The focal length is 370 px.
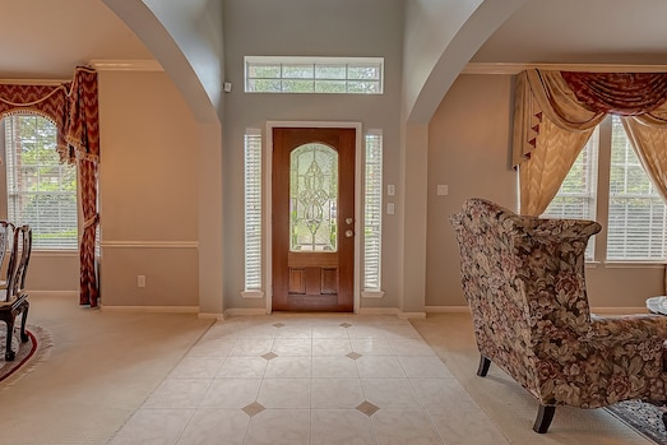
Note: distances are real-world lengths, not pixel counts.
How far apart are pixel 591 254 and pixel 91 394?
5.03 meters

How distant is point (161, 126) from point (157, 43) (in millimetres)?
1625

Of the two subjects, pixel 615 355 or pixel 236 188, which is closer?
pixel 615 355

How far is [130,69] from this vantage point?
3911mm

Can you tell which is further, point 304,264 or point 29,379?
point 304,264

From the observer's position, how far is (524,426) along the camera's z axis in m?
2.15

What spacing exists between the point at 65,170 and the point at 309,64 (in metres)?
3.41

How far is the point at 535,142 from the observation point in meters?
4.04

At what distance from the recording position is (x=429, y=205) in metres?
4.18

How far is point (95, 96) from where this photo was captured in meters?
3.95

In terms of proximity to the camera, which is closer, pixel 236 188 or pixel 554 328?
pixel 554 328

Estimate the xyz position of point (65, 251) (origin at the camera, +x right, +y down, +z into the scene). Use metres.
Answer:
(-3.44, 0.38, 4.53)

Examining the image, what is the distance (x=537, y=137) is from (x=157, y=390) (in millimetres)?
4275

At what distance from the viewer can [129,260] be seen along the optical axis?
405 centimetres

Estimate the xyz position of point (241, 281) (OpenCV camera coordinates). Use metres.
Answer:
(-1.02, 0.65, 4.01)

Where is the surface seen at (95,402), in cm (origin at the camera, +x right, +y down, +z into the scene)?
(-153, 115, 227)

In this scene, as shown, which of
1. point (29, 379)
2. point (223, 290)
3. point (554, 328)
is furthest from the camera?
point (223, 290)

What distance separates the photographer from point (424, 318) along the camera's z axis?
3.99m

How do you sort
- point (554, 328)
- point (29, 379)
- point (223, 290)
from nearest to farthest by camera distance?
point (554, 328) < point (29, 379) < point (223, 290)

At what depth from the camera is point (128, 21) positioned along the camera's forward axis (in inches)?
89.1

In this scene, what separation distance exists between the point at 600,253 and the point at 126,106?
5.60 m

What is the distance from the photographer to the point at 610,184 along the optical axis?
4299 mm

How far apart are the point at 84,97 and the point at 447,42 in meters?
3.77
